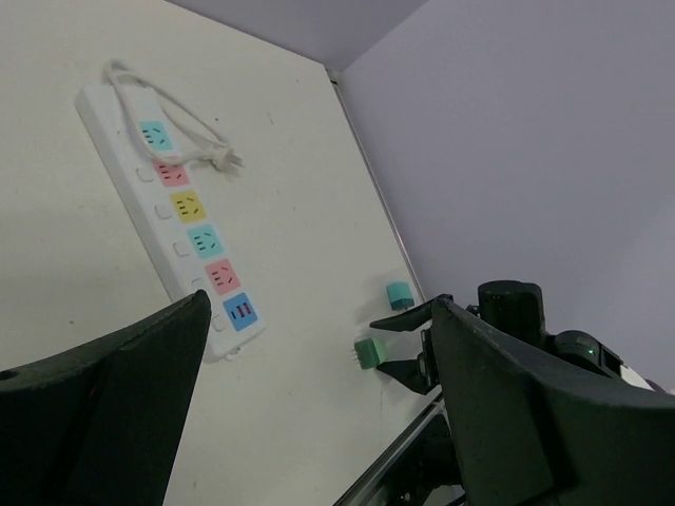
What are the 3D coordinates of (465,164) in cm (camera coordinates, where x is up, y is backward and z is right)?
(17.9, -81.0, 25.5)

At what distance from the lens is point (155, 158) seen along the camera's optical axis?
425 millimetres

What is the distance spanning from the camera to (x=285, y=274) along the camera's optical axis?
55.6 cm

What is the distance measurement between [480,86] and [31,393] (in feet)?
2.788

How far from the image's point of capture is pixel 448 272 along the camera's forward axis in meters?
0.863

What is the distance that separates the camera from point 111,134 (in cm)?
40.2

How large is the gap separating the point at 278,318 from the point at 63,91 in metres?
0.335

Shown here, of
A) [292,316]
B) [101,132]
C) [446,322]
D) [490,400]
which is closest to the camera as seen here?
[490,400]

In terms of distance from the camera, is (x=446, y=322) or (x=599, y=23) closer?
(x=446, y=322)

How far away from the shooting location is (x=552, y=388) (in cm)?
7.2

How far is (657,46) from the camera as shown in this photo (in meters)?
0.617

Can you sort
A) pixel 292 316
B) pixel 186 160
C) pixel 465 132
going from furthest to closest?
pixel 465 132 → pixel 292 316 → pixel 186 160

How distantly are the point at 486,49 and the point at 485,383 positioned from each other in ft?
2.680

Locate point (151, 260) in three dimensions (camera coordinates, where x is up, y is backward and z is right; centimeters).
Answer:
(-0.5, -41.6, -18.7)

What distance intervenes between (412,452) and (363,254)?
32.2 cm

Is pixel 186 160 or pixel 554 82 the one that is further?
pixel 554 82

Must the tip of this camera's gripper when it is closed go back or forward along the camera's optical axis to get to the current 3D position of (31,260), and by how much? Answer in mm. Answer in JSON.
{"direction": "forward", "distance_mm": 186}

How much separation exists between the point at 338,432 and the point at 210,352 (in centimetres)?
21.6

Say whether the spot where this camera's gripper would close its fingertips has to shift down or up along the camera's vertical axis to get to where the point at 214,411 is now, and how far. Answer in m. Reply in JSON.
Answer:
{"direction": "down", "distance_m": 0.138}

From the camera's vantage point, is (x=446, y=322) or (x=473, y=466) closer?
(x=473, y=466)

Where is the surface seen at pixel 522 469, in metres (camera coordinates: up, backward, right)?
(-0.040, -0.077, 0.035)

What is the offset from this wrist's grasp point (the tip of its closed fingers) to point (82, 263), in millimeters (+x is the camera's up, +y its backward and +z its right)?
(11, -217, -220)

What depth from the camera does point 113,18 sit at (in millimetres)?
488

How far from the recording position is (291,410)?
482mm

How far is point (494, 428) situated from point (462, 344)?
2.7cm

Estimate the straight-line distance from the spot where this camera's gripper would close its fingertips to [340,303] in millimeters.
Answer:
477

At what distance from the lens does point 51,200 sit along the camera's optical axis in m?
0.364
